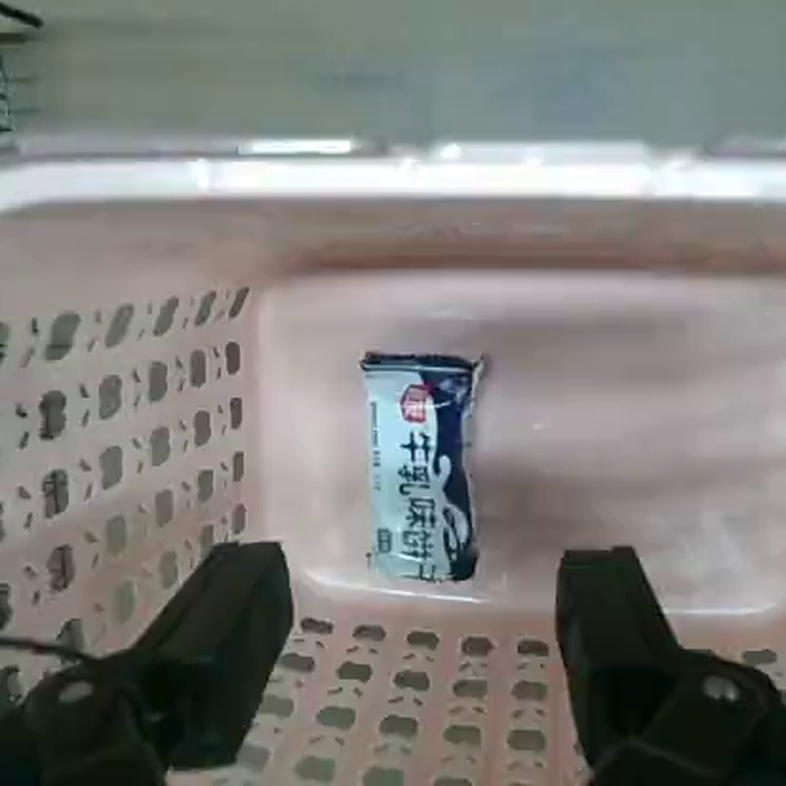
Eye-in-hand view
Query: open gripper how much for the white packet in cm?
Result: 3.7 cm wide.
Query: how far between the white packet seen at (425, 469) and the upright pink basket seen at (661, 446)
[cm]
Result: Around 9.5 cm, point to point.
Query: What is the longest measurement of the white packet in cm?
Result: It's about 8.8 cm long.
